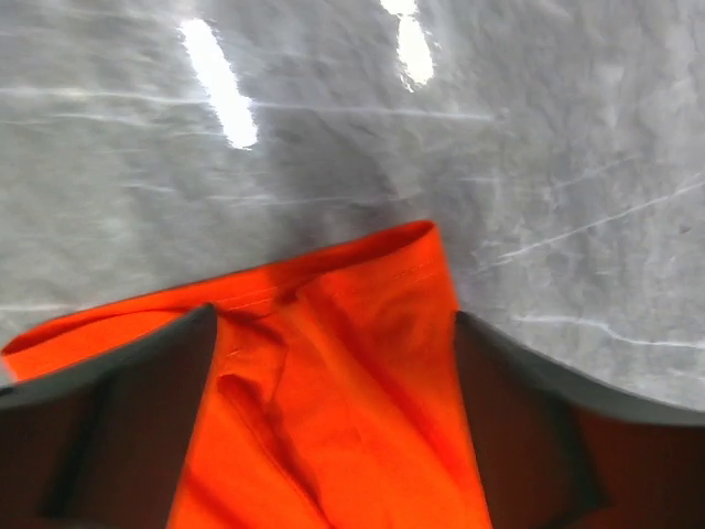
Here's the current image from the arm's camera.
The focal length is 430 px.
[request] From the camera, how far is the spot at pixel column 183, row 138? A rough figure will do. Tell me briefly.
[reply] 17cm, roughly.
[request] From the camera, how far is the spot at pixel column 93, row 392? A rough figure will do. Tell me briefly.
[reply] 8cm, roughly.
[request] From the camera, how far is the spot at pixel column 609, row 51? A rough figure will do. Tell me briefly.
[reply] 15cm, roughly.
[request] From the camera, how far is the spot at pixel column 446, row 31? A rough figure will do. Tell me briefly.
[reply] 15cm, roughly.
[request] From the camera, how far is the spot at pixel column 473, row 104? A rough figure will do. Tell me briefly.
[reply] 16cm, roughly.
[request] From the camera, how far is the spot at pixel column 528, row 313? A rough figure will do. Tell me briefly.
[reply] 20cm, roughly.
[request] Give me the direct distance from the spot at pixel column 93, row 392 to the spot at pixel column 473, row 104. A rough figure will do. Tell me briefly.
[reply] Best guess: 15cm.
[request] What depth does the camera see the spot at pixel column 308, row 406 at? A rough figure will do. Tell me briefly.
[reply] I'd say 22cm.
